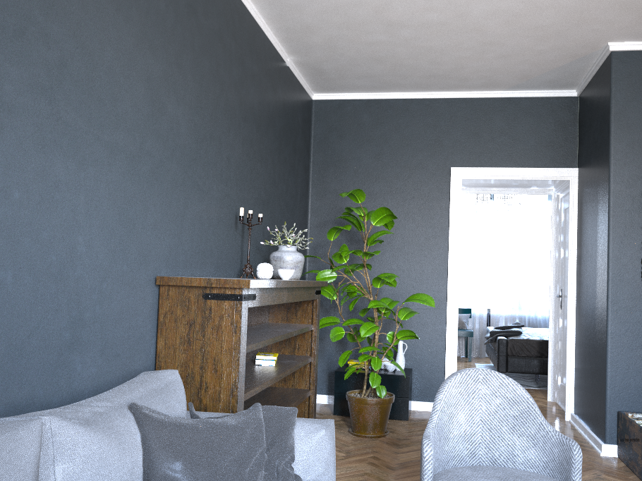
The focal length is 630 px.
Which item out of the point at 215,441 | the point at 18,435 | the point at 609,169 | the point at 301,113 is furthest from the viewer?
the point at 301,113

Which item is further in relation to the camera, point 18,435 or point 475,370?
point 475,370

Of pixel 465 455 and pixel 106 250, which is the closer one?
pixel 106 250

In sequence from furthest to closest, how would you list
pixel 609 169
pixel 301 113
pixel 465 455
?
pixel 301 113
pixel 609 169
pixel 465 455

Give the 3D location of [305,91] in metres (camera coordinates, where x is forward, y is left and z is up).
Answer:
(5.90, 0.14, 1.40)

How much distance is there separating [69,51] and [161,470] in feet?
4.81

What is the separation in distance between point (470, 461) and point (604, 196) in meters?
2.78

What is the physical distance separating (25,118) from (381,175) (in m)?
4.28

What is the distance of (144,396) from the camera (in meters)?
2.23

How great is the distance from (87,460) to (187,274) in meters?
1.60

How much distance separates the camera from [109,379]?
2558mm

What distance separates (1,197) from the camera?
6.30 ft

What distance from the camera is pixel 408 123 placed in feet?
19.7

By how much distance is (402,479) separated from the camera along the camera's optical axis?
12.2ft

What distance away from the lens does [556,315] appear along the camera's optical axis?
6462 mm

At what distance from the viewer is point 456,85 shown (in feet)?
18.8

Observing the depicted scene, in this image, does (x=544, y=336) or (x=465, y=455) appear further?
(x=544, y=336)

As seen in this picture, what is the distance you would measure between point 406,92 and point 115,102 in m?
3.90

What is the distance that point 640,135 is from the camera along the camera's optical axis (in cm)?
451

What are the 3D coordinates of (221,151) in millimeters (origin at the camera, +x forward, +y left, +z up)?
(3744, 593, 531)

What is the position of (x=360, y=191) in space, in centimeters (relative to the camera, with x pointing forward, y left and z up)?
(489, -31, 38)

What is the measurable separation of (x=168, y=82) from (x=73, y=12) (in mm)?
786

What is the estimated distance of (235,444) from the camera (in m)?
2.07
